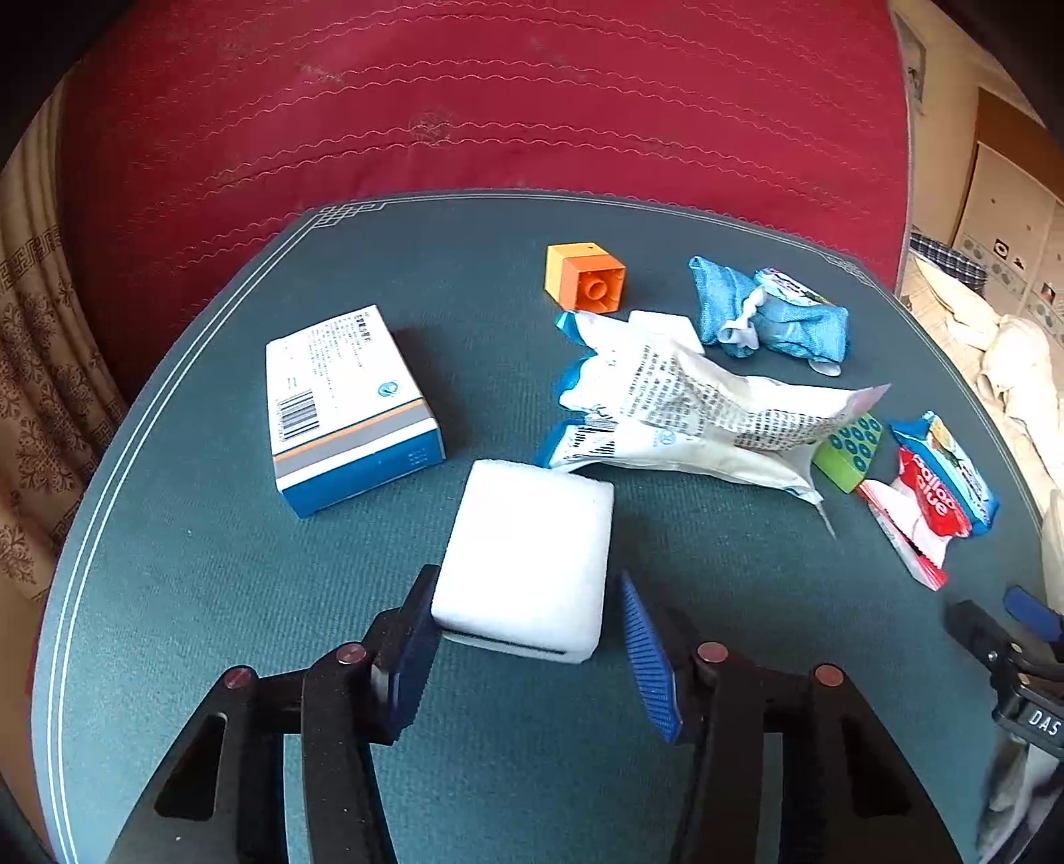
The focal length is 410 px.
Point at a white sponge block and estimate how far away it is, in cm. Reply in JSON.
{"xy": [528, 555], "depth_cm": 10.6}
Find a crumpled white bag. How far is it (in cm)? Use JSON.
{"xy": [685, 412], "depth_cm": 13.3}
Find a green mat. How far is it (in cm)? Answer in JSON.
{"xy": [199, 564], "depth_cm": 12.2}
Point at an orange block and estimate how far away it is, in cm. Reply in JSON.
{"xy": [585, 276], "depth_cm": 21.2}
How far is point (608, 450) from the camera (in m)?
0.142
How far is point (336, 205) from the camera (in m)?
0.371
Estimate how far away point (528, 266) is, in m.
0.268
